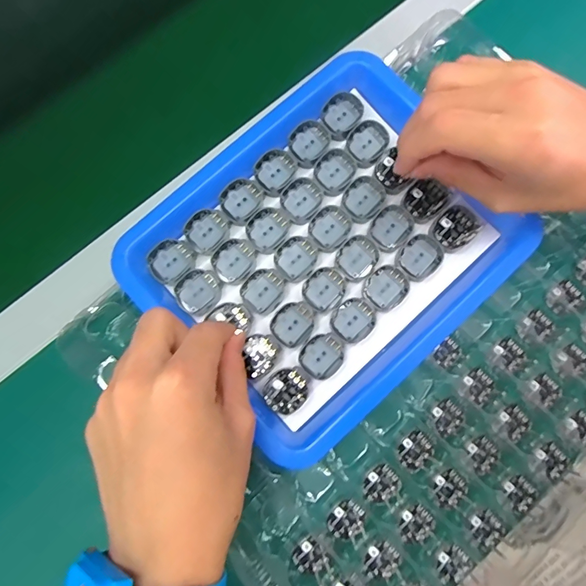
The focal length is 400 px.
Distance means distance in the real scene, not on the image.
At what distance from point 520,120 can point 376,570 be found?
264mm

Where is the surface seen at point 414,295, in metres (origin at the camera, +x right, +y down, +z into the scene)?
(0.078, 0.002, 0.255)

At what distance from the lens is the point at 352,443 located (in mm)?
269

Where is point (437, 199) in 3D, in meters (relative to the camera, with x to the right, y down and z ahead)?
(0.093, -0.060, 0.258)

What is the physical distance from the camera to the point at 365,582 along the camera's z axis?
24.7 centimetres

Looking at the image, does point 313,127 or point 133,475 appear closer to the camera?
point 133,475

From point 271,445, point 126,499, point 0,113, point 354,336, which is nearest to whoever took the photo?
point 126,499

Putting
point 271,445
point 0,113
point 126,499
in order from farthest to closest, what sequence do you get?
point 0,113 → point 271,445 → point 126,499

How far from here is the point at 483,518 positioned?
25.5cm

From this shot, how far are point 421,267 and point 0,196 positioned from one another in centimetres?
118.2

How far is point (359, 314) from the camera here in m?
0.247

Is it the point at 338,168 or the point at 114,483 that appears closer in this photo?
the point at 114,483

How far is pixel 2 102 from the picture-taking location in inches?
41.23

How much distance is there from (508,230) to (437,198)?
0.164 ft

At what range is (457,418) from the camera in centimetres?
26.8

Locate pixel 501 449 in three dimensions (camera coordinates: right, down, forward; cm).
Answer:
(13.7, 10.3, 26.3)

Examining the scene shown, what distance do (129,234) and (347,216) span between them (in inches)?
5.35

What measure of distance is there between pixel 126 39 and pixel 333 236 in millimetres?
1080

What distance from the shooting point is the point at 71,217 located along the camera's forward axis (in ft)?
3.787

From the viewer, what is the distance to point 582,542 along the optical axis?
28.0 centimetres

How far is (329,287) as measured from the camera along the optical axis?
0.250 m

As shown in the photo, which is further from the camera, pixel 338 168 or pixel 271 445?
pixel 338 168

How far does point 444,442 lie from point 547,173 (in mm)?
173
